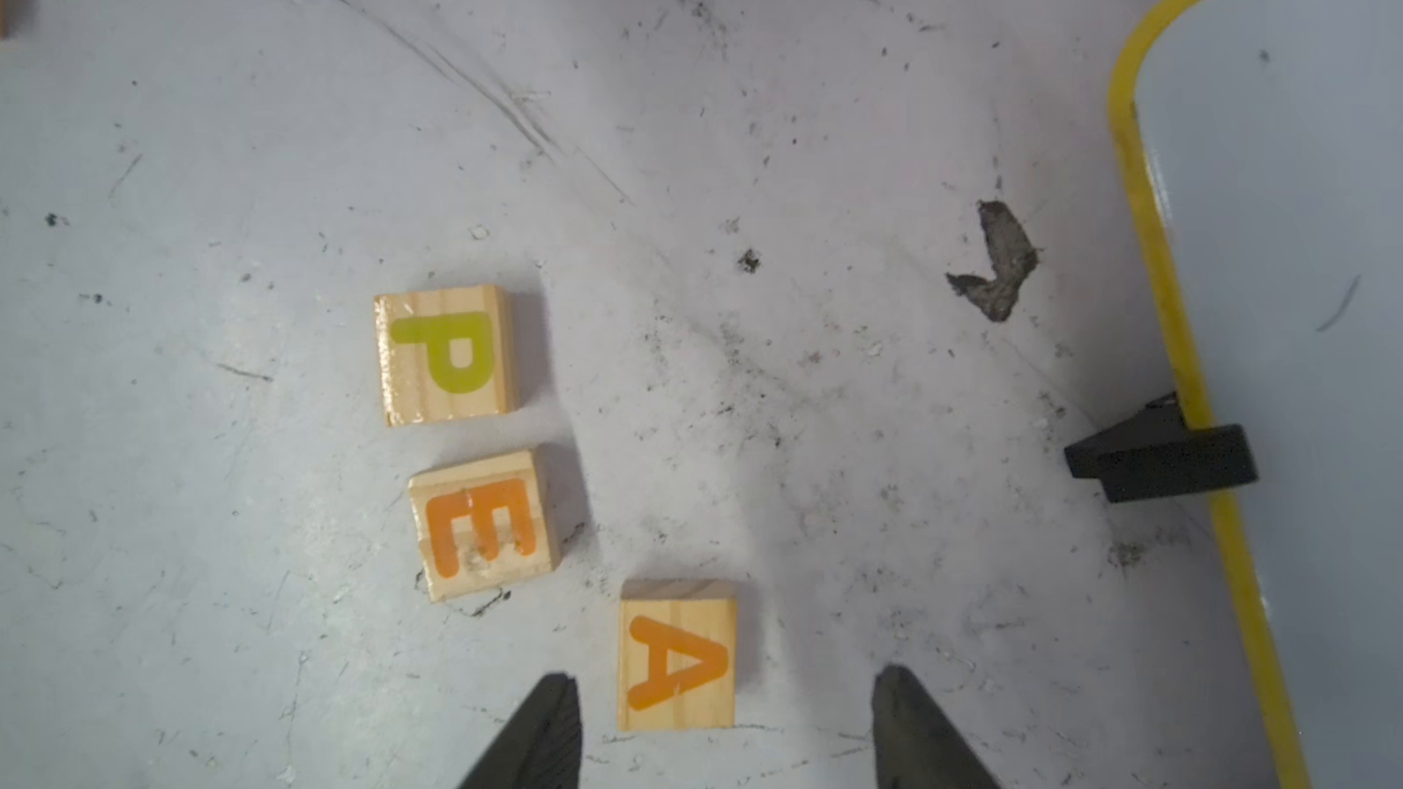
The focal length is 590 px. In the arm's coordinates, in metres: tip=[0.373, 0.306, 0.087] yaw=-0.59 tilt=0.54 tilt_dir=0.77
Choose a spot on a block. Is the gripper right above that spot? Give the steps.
Block: pixel (679, 654)
Spot straight below the gripper: (696, 596)
Offset right in the image ~ -0.004 m
Offset up in the image ~ -0.012 m
Image right, in the arm's axes = (cos(yaw), sin(yaw)) = (cos(-0.59), sin(-0.59)) = (0.831, -0.556)
Image up, in the arm's axes = (-sin(yaw), cos(yaw)) = (0.556, 0.831)
Move = offset right * image right + offset up * image up = -0.004 * (0.831, -0.556) + (-0.012) * (0.556, 0.831) = (-0.010, -0.008) m
Target = tip + move = (0.373, 0.306) + (-0.010, -0.008) = (0.363, 0.298) m
Length of the move = sqrt((-0.010)**2 + (-0.008)**2) = 0.013 m
Lined up (within 0.02 m)? 0.013 < 0.02, so yes
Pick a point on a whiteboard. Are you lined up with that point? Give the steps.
Whiteboard: pixel (1393, 310)
Spot straight below the gripper: (696, 596)
Offset right in the image ~ 0.151 m
Offset up in the image ~ 0.066 m
Image right, in the arm's axes = (cos(yaw), sin(yaw)) = (cos(-0.59), sin(-0.59)) = (0.831, -0.556)
Image up, in the arm's axes = (-sin(yaw), cos(yaw)) = (0.556, 0.831)
Move = offset right * image right + offset up * image up = 0.151 * (0.831, -0.556) + 0.066 * (0.556, 0.831) = (0.162, -0.029) m
Target = tip + move = (0.373, 0.306) + (0.162, -0.029) = (0.535, 0.277) m
Length of the move = sqrt(0.162**2 + (-0.029)**2) = 0.165 m
Lined up (within 0.02 m)? 0.165 >= 0.02, so no
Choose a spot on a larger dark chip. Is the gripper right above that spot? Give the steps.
Larger dark chip: pixel (996, 262)
Spot straight below the gripper: (696, 596)
Offset right in the image ~ 0.087 m
Offset up in the image ~ 0.085 m
Image right, in the arm's axes = (cos(yaw), sin(yaw)) = (cos(-0.59), sin(-0.59)) = (0.831, -0.556)
Image up, in the arm's axes = (-sin(yaw), cos(yaw)) = (0.556, 0.831)
Move = offset right * image right + offset up * image up = 0.087 * (0.831, -0.556) + 0.085 * (0.556, 0.831) = (0.120, 0.022) m
Target = tip + move = (0.373, 0.306) + (0.120, 0.022) = (0.493, 0.328) m
Length of the move = sqrt(0.120**2 + 0.022**2) = 0.122 m
Lined up (within 0.02 m)? 0.122 >= 0.02, so no
